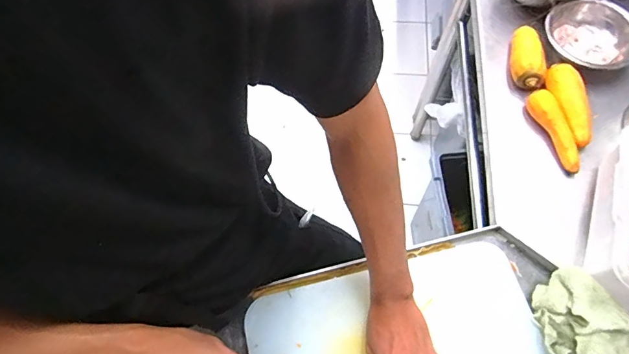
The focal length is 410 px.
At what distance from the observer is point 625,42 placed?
77.2 cm

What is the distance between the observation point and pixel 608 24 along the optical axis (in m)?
0.775

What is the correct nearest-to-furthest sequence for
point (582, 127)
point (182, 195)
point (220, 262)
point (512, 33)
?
1. point (182, 195)
2. point (220, 262)
3. point (582, 127)
4. point (512, 33)

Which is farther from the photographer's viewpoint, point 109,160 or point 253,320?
point 253,320

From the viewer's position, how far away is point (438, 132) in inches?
68.38

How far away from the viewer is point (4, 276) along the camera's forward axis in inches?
11.32

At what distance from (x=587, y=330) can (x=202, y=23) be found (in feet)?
1.967

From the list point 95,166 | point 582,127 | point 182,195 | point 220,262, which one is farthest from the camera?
point 582,127

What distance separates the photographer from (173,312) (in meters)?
0.460

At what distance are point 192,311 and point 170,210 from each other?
0.187m

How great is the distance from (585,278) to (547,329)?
8.8 cm

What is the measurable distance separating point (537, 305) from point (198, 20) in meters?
0.581

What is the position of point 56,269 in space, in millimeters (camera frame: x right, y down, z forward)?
(-201, 72, 315)

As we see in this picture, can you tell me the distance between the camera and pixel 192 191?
0.359 m

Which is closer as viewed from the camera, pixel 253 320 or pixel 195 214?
pixel 195 214

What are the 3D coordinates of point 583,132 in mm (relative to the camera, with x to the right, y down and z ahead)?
(450, -75, 696)

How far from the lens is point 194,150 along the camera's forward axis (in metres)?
0.317

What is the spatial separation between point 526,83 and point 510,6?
21.0 cm

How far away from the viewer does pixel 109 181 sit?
276 millimetres

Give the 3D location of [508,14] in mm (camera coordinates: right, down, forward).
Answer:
(398, -337, 841)

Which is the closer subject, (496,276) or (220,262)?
(220,262)

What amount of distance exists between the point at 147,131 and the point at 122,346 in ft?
0.743

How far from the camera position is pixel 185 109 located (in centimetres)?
27.6
